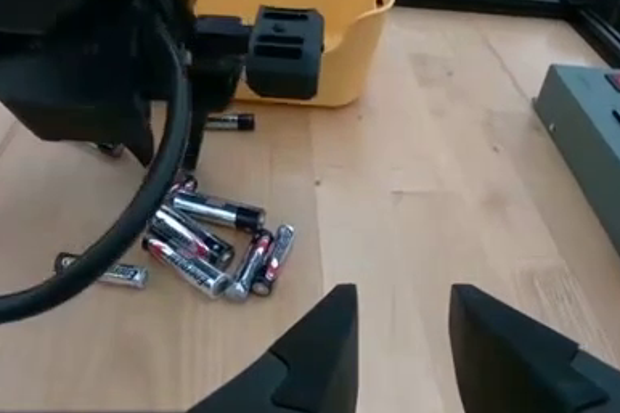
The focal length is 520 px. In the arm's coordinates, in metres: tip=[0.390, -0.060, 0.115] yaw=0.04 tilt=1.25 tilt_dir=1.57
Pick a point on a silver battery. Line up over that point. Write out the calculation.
Silver battery: at (261, 245)
Where the gripper would land: below the picture
Gap right in the picture ≈ -0.048 m
Gap up in the picture ≈ 0.126 m
Picture right, in the arm's axes = (cos(yaw), sin(yaw)) = (cos(0.04), sin(0.04)) = (0.999, 0.040)
Picture up, in the arm's axes = (-sin(yaw), cos(yaw)) = (-0.040, 0.999)
Move = gap right × picture right + gap up × picture up = -0.048 × (0.999, 0.040) + 0.126 × (-0.040, 0.999) = (-0.053, 0.124) m
Goal = tip + move = (0.390, -0.060) + (-0.053, 0.124) = (0.337, 0.064) m
Distance to move = √((-0.053)² + 0.124²) = 0.135 m
Lined up already (within 0.02 m)? 0.135 ≥ 0.02, so no
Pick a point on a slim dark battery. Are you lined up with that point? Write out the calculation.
Slim dark battery: at (208, 208)
Where the gripper would land: below the picture
Gap right in the picture ≈ -0.080 m
Gap up in the picture ≈ 0.147 m
Picture right, in the arm's axes = (cos(yaw), sin(yaw)) = (cos(0.04), sin(0.04)) = (0.999, 0.040)
Picture up, in the arm's axes = (-sin(yaw), cos(yaw)) = (-0.040, 0.999)
Move = gap right × picture right + gap up × picture up = -0.080 × (0.999, 0.040) + 0.147 × (-0.040, 0.999) = (-0.086, 0.144) m
Goal = tip + move = (0.390, -0.060) + (-0.086, 0.144) = (0.304, 0.084) m
Distance to move = √((-0.086)² + 0.144²) = 0.168 m
Lined up (within 0.02 m)? 0.168 ≥ 0.02, so no
